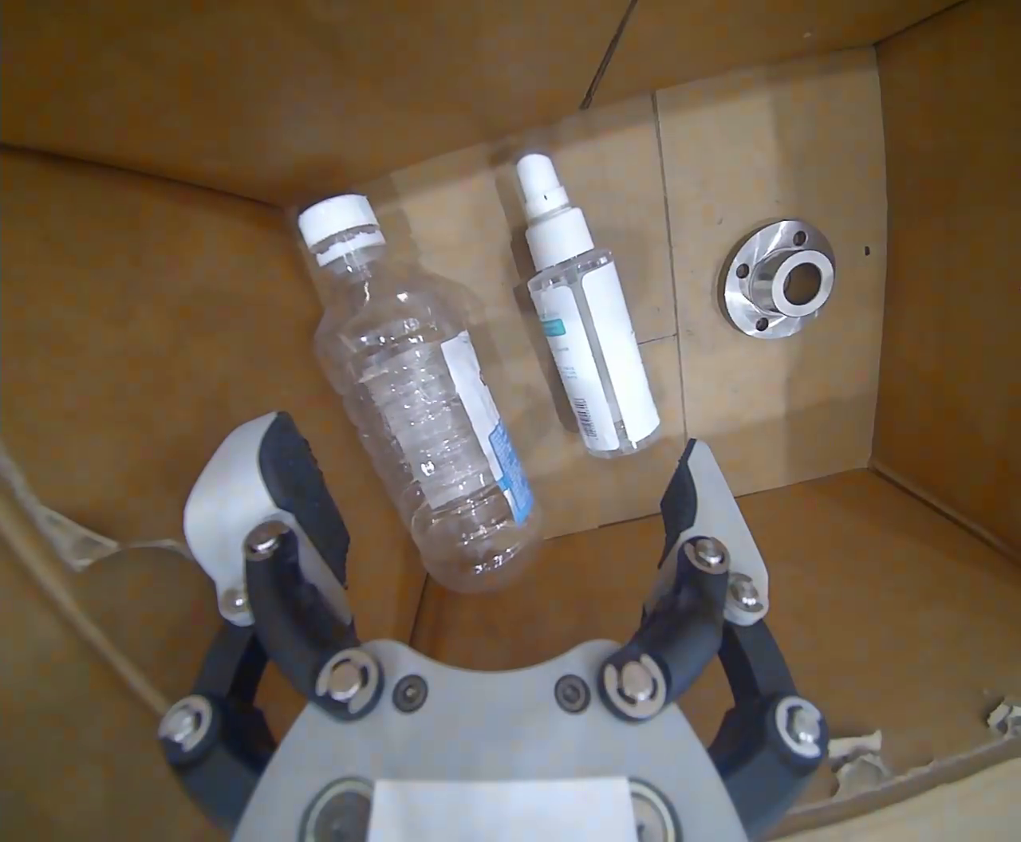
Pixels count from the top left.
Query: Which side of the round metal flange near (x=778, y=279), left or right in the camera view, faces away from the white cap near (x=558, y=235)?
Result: right
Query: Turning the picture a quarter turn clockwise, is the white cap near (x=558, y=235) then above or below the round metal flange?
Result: above
